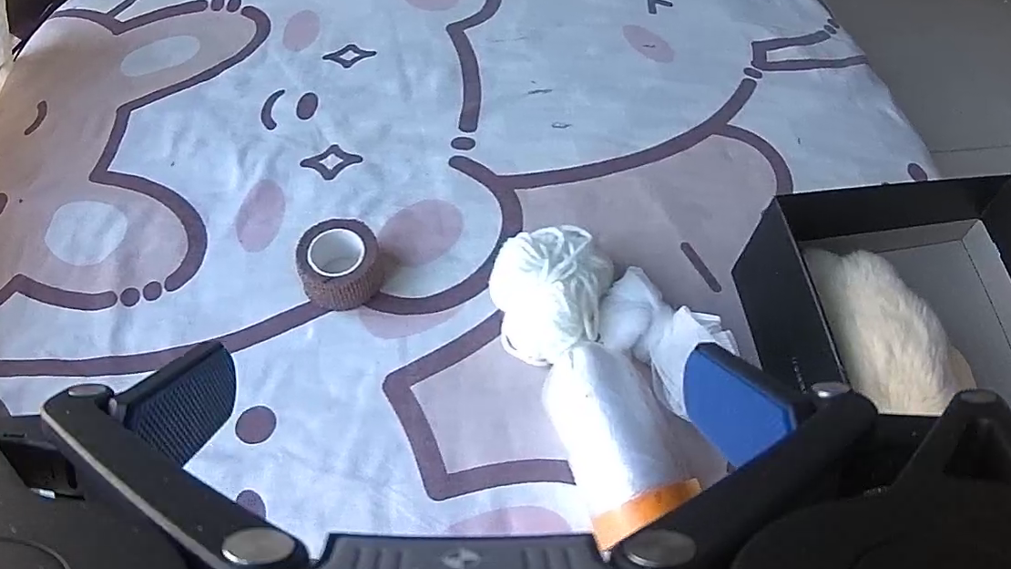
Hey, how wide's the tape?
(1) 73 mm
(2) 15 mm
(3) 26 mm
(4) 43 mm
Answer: 4
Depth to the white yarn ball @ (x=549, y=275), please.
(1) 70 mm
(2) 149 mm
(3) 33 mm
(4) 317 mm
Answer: 4
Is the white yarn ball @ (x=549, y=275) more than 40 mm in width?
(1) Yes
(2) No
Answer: 1
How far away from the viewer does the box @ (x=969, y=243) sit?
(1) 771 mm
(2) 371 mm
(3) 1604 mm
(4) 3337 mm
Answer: 2
